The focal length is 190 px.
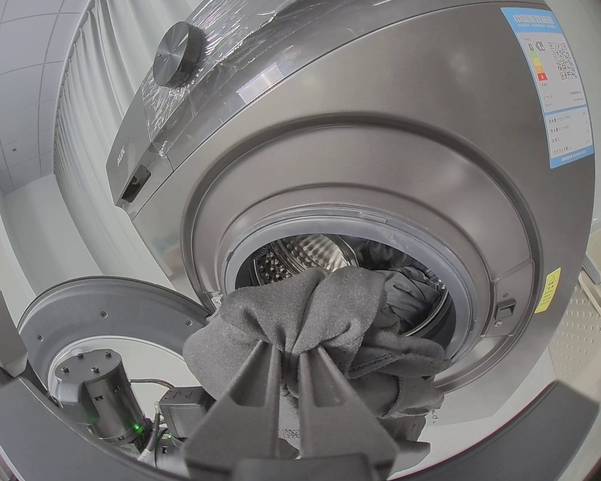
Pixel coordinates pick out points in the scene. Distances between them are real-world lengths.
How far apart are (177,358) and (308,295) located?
1.019 ft

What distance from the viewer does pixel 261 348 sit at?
0.239ft

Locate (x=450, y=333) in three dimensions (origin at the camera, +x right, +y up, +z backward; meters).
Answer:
(0.191, -0.119, -0.201)

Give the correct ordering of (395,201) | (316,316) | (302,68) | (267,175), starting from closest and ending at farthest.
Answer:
1. (316,316)
2. (302,68)
3. (395,201)
4. (267,175)

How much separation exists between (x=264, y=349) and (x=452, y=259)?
6.11 inches

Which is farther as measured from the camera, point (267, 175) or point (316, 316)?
point (267, 175)

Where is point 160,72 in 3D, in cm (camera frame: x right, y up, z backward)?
(-12.1, 14.8, -10.7)

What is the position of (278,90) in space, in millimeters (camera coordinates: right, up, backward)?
(-13, 101, -109)

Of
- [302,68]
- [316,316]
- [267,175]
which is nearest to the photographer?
[316,316]

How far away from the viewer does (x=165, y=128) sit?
14.5 centimetres

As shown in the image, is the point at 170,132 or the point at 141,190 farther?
the point at 141,190

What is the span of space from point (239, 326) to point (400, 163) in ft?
0.444

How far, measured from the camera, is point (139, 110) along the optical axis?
0.153 meters

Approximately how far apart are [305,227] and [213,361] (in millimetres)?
120

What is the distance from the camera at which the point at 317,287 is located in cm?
8.7

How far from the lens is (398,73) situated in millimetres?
84

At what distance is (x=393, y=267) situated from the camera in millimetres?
452

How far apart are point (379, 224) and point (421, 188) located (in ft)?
0.134

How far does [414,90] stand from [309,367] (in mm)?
151

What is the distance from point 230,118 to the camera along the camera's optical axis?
0.129 metres

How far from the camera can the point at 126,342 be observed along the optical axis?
204mm

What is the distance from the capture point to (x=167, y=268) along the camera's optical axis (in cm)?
30.8

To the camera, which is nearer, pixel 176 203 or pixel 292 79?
pixel 292 79
